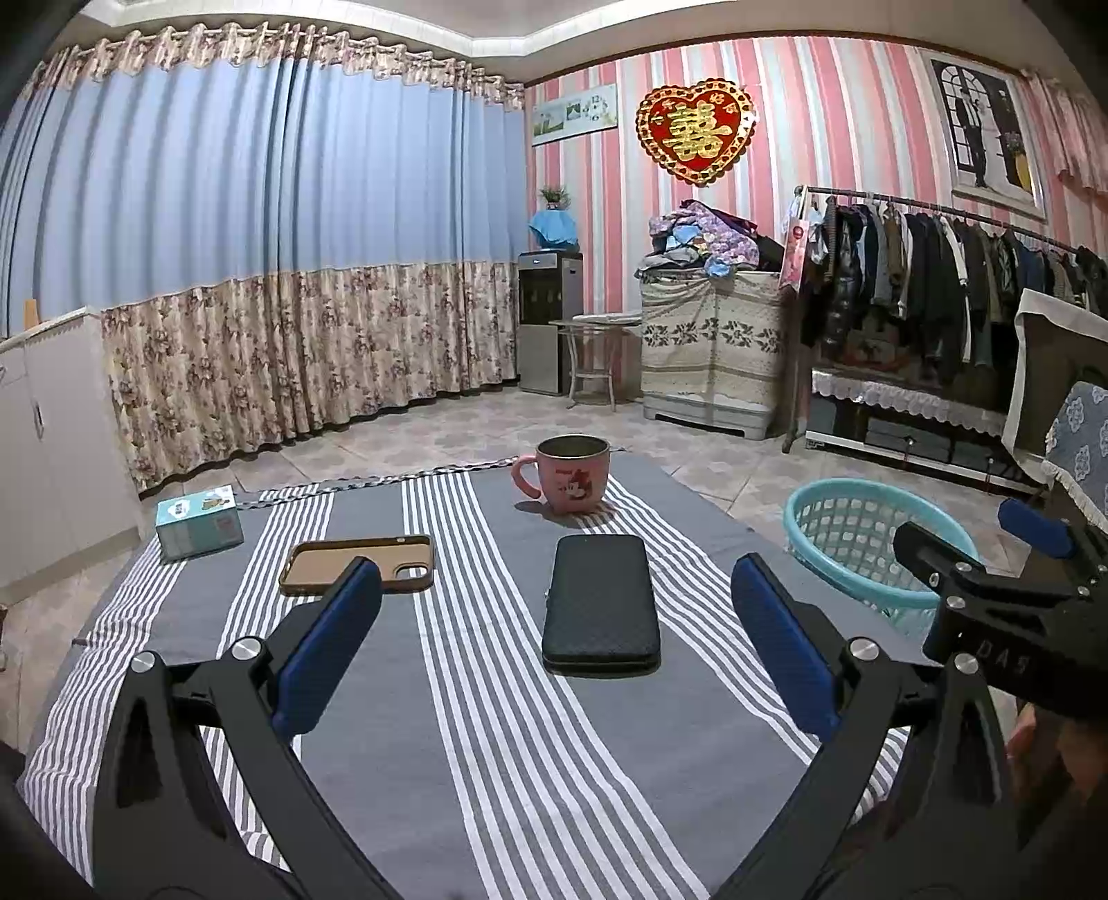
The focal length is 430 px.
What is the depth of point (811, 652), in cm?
6.5
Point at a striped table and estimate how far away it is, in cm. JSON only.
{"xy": [485, 762], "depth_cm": 18.4}
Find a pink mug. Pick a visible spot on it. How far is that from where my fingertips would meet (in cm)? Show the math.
Where the fingertips would meet: pixel (552, 552), depth ≈ 13.1 cm
Pink mug: pixel (572, 473), depth ≈ 43.1 cm
Ahead = object depth − fingertip depth = 43.1 − 13.1 = 30.0 cm
Right of the fingertips ≈ 1.9 cm
Down from the fingertips ≈ -0.2 cm
Distance = √(ahead² + right² + down²) = √(30.0² + 1.9² + (-0.2)²) = 30.1 cm
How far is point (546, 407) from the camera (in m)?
2.71
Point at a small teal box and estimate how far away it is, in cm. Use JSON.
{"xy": [199, 521], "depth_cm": 33.8}
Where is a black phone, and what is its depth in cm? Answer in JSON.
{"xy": [601, 603], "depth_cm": 29.6}
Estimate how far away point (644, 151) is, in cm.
235.8
